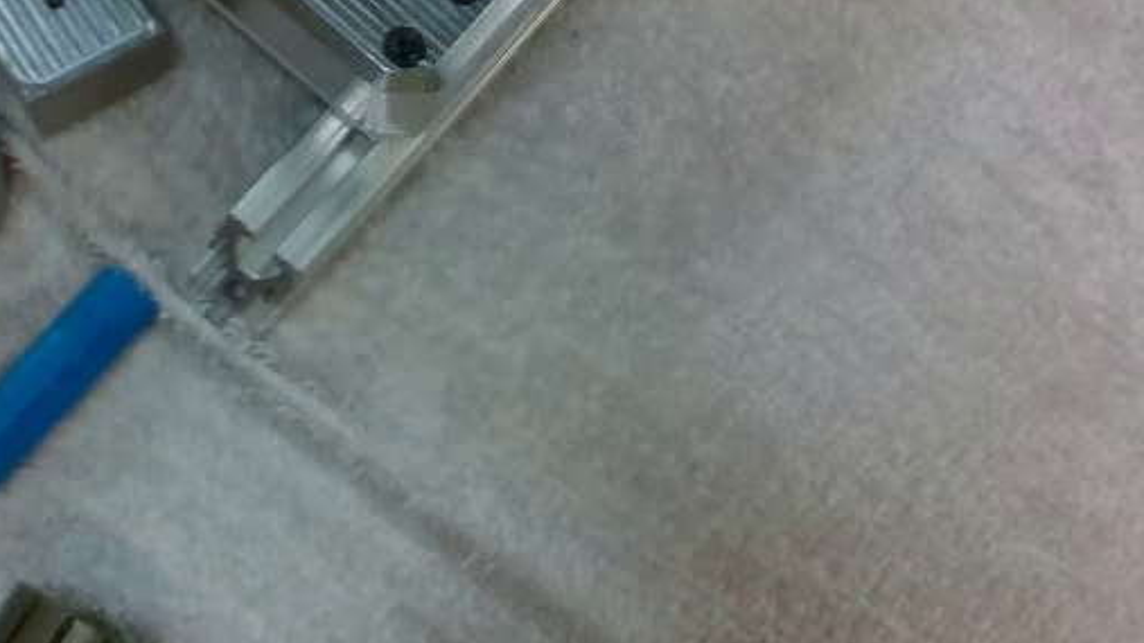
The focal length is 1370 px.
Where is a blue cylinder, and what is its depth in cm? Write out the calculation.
Pixel: (7, 420)
Edges: (23, 353), (76, 402)
Size in pixels = sqrt((76 - 23)^2 + (402 - 353)^2) = 72 px
Physical size: about 1.8 cm
Depth = focal length * physical size / size in pixels = 1370 * 1.8 / 72 = 34.2 cm
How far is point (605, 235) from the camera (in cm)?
39.0
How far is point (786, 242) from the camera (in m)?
0.40
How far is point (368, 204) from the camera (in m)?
0.36
